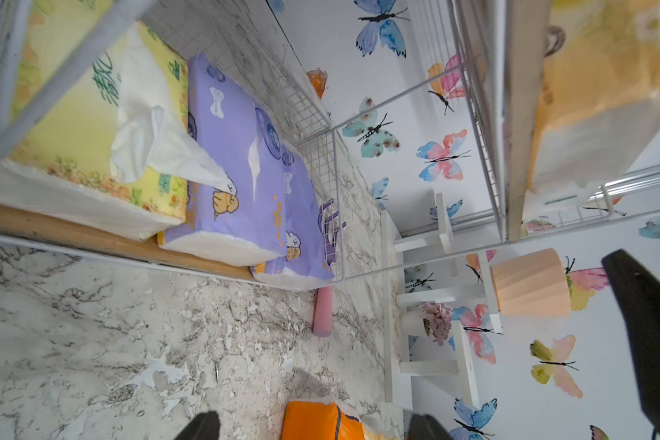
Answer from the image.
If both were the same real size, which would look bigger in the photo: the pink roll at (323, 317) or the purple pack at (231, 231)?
The purple pack
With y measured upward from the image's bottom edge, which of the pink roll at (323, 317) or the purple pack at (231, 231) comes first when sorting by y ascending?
The pink roll
